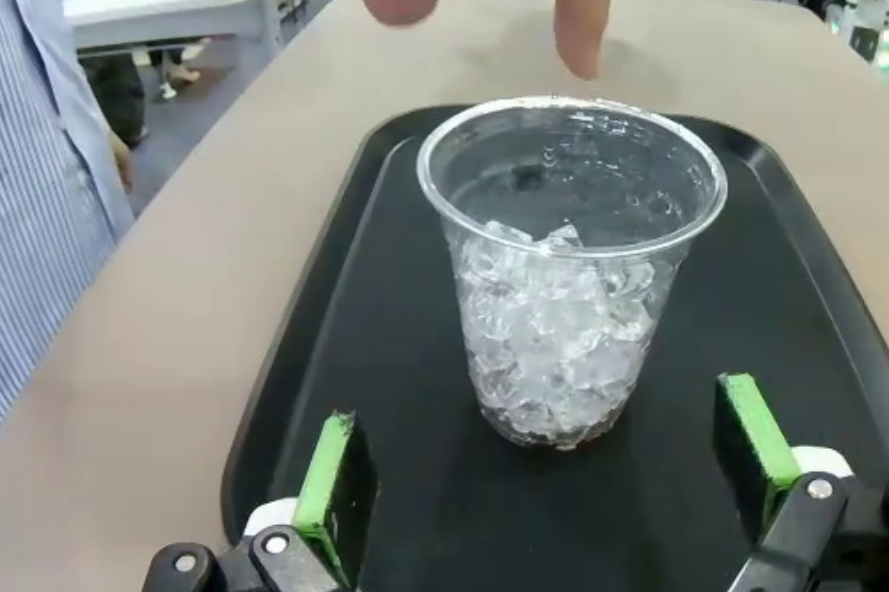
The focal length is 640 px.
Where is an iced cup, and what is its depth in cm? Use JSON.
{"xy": [572, 202], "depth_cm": 23.0}
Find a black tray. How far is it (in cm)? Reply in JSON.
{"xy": [490, 530], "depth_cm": 20.7}
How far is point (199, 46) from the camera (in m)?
2.991
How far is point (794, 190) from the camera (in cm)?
36.5
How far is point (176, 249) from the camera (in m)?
0.315
